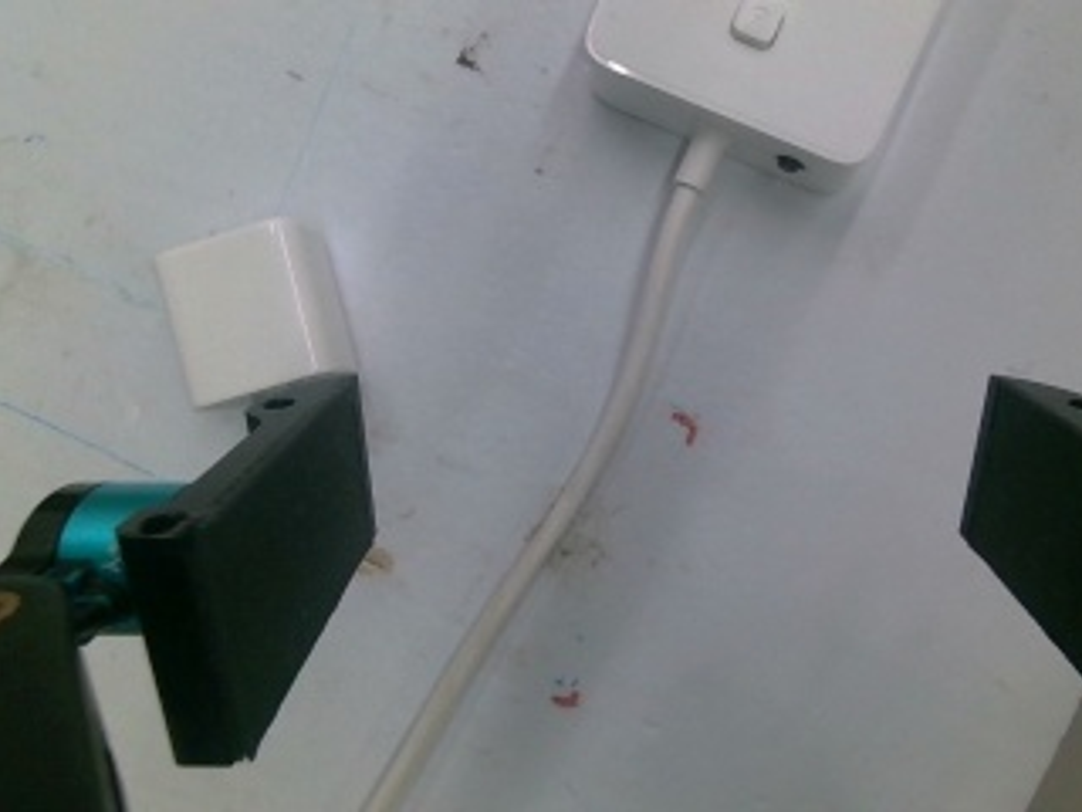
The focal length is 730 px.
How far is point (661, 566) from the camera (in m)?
0.231
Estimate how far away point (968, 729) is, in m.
0.223
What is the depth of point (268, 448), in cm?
8.0
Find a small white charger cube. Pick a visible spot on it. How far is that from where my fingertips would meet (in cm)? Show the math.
Where the fingertips would meet: pixel (668, 448), depth: about 11.2 cm
Small white charger cube: pixel (251, 309), depth: about 21.7 cm
Ahead = object depth - fingertip depth = 21.7 - 11.2 = 10.5 cm
Right of the fingertips: about -11.4 cm
Down from the fingertips: about -3.5 cm
Total distance = sqrt(ahead^2 + right^2 + down^2) = sqrt(10.5^2 + (-11.4)^2 + (-3.5)^2) = 15.9 cm
